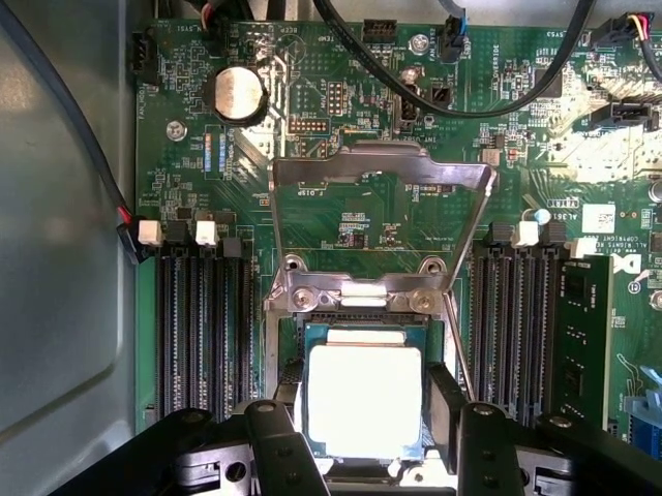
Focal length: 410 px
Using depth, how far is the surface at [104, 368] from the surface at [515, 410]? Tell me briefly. Looks like 15.8 centimeters.
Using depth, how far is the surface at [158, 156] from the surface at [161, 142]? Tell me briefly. Looks like 0.6 centimeters.
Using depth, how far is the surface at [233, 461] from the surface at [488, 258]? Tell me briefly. Looks like 11.5 centimeters.
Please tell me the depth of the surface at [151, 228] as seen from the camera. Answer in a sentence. That's 14.2 centimeters.
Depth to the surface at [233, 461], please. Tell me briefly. Looks like 9.1 centimeters.
